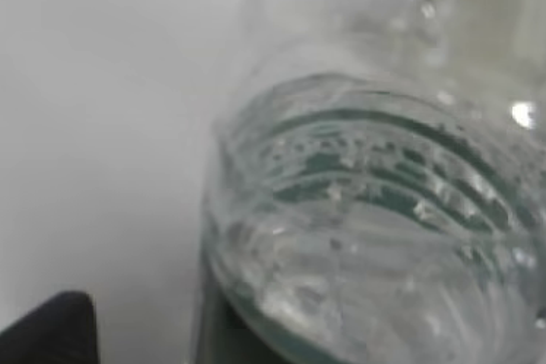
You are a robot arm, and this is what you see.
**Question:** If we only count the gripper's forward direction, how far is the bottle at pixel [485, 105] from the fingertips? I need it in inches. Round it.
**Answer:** 6 inches

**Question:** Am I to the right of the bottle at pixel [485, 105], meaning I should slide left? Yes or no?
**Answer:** no

